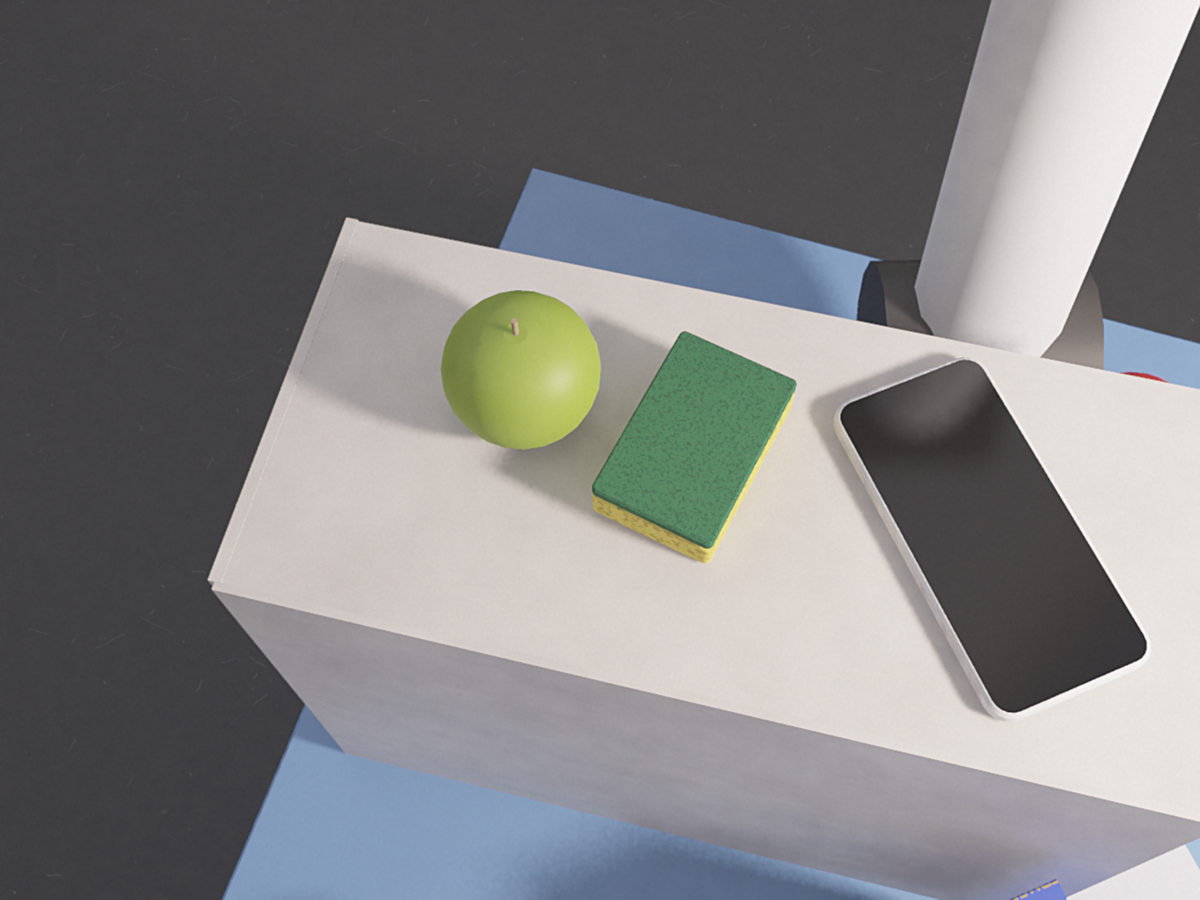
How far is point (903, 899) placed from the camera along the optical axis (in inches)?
33.06

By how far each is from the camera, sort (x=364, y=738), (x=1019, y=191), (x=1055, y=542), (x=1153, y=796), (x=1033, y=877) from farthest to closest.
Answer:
1. (x=364, y=738)
2. (x=1033, y=877)
3. (x=1019, y=191)
4. (x=1055, y=542)
5. (x=1153, y=796)

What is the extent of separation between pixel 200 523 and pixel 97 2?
88.5cm

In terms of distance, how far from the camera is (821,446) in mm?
620

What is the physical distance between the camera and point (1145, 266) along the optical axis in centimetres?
186.7

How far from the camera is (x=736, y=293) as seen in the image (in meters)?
1.021

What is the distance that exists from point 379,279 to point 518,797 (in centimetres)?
36.8

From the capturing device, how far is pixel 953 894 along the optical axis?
0.813m

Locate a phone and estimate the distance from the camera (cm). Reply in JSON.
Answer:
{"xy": [990, 540], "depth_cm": 59.1}

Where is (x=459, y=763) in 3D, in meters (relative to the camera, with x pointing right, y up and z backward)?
(-0.083, -0.185, -0.819)

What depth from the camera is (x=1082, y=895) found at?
83.5 cm

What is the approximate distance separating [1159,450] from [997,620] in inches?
4.58

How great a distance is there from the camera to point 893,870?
0.791 m

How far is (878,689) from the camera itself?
22.56 inches

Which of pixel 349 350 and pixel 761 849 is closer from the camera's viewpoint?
pixel 349 350

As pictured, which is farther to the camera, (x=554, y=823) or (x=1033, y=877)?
(x=554, y=823)

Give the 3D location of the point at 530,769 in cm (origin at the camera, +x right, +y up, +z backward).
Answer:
(-3.9, -18.0, -78.3)

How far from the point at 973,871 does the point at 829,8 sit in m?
1.597
